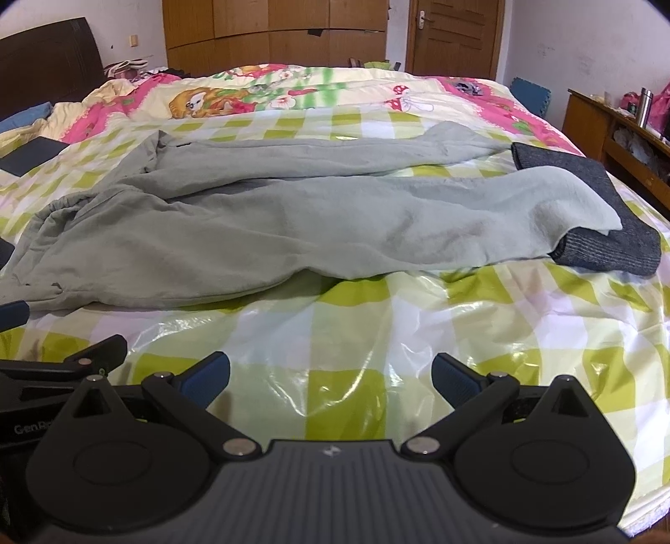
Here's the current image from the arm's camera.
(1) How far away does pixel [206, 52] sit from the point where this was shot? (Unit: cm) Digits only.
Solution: 170
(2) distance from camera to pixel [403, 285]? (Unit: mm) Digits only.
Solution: 231
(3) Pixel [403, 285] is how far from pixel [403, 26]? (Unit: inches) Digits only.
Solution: 115
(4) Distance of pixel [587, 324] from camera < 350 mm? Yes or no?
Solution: yes
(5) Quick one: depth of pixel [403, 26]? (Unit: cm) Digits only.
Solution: 199
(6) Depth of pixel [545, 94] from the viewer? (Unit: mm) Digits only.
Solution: 1671
